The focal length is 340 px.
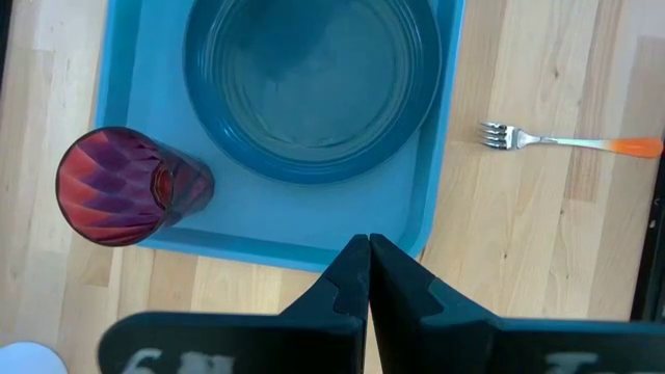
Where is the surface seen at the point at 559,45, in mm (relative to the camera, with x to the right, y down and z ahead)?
(234, -152, 348)

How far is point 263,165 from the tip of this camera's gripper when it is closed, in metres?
0.24

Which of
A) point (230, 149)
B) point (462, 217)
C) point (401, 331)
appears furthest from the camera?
point (462, 217)

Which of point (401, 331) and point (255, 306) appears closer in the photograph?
point (401, 331)

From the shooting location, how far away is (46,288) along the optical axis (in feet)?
1.21

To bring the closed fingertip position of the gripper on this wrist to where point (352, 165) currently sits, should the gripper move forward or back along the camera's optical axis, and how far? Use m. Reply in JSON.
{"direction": "forward", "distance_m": 0.229}

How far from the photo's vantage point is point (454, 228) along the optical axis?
0.36 metres

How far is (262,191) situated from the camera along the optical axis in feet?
1.17

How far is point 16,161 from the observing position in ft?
1.20

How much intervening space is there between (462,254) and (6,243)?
0.50m

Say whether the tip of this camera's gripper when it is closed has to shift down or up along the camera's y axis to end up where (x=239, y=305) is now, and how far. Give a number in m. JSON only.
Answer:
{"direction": "down", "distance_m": 0.106}

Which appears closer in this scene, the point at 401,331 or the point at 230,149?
the point at 401,331

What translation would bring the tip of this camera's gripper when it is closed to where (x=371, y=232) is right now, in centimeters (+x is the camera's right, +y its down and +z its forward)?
(2.8, 2.5, 24.7)

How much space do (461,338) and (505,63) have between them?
378 millimetres

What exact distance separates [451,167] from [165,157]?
26.9 cm

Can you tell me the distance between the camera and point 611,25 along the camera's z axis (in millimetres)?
346

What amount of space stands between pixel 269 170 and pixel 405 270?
27.1 cm

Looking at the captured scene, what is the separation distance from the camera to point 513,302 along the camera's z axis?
14.05 inches

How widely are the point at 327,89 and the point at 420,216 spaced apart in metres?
0.16

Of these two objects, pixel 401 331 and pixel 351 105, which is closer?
pixel 401 331

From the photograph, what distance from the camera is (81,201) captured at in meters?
0.26

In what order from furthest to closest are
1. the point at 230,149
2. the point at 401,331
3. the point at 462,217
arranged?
the point at 462,217, the point at 230,149, the point at 401,331

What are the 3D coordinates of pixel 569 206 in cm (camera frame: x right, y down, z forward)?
(24.8, 1.7, 35.2)

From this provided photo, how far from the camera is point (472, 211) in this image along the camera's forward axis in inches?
13.97

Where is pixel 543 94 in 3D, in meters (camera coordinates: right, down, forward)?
(0.218, -0.101, 0.349)

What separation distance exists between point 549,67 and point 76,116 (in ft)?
1.66

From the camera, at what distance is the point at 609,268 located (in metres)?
0.35
